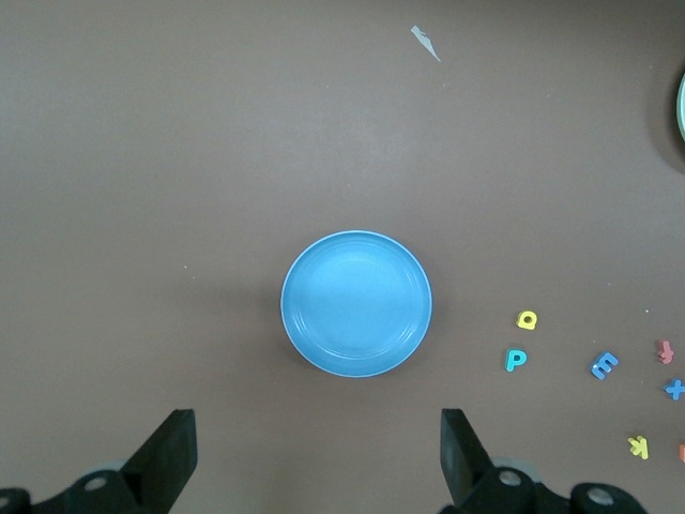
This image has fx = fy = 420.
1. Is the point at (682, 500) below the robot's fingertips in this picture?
yes
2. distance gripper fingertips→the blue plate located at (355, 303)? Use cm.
39.9
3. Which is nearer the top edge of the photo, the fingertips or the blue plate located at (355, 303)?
the blue plate located at (355, 303)
